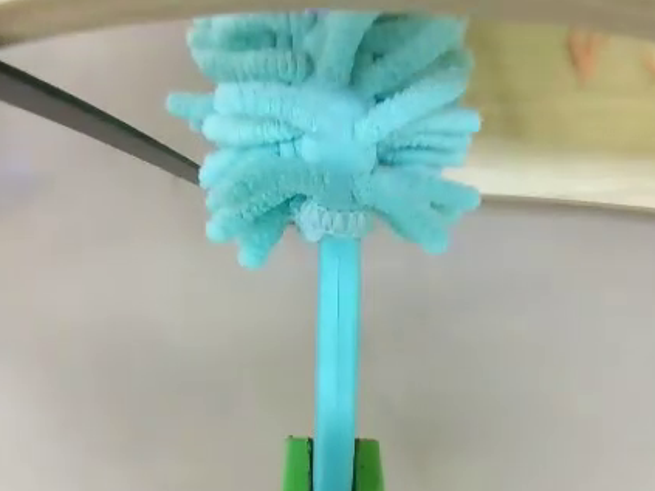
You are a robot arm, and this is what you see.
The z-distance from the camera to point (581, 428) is 377 millimeters.
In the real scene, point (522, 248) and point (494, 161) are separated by 176 millimeters, point to point.
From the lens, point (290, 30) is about 112 millimeters away.
